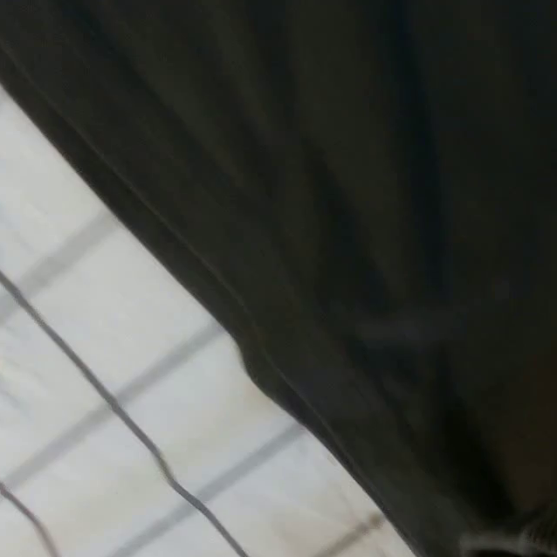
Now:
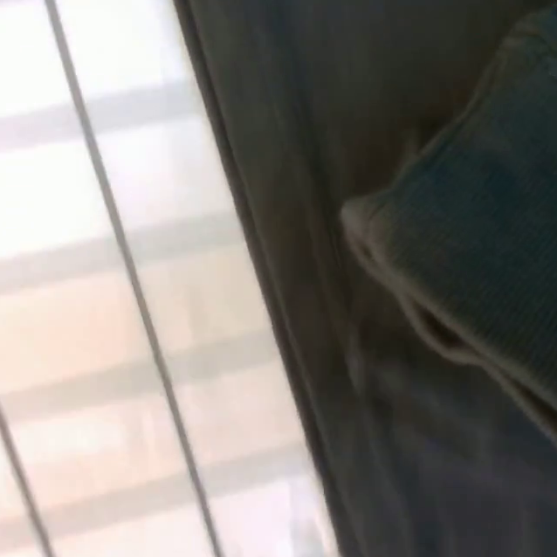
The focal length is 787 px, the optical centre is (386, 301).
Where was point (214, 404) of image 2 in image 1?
out of view
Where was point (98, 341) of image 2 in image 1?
out of view
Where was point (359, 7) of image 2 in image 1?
out of view
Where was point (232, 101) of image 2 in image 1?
out of view
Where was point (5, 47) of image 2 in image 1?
out of view
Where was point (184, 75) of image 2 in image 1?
out of view
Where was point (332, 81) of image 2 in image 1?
out of view
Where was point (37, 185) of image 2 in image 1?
out of view
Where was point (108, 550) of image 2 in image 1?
out of view
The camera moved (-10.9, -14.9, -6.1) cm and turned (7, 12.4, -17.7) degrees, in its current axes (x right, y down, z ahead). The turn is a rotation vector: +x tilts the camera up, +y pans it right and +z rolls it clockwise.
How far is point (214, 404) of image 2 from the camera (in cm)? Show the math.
Same point in image 1: out of view, so can't triangulate
Depth ≈ 23.2 cm
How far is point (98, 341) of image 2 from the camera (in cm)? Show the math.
Same point in image 1: out of view, so can't triangulate
Depth ≈ 22.1 cm
